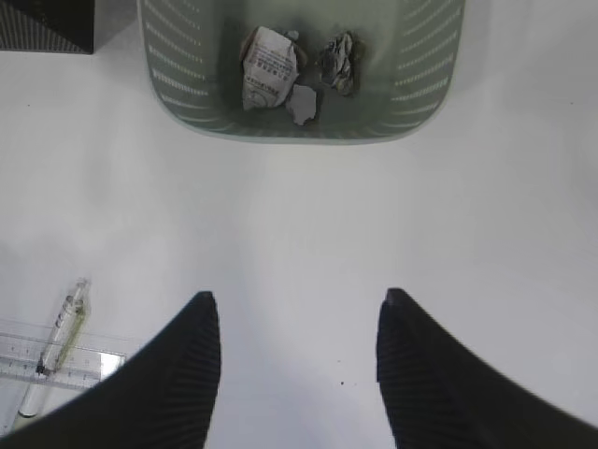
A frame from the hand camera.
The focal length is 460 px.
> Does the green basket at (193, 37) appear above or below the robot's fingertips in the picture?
In the picture, the green basket at (193, 37) is above the robot's fingertips.
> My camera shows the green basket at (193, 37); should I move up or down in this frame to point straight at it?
Needs to go up.
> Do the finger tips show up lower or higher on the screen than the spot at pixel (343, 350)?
The finger tips are higher in the picture.
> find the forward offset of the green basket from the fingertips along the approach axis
I'd say 8.1 inches.
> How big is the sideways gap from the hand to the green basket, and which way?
Roughly 2.3 inches left.
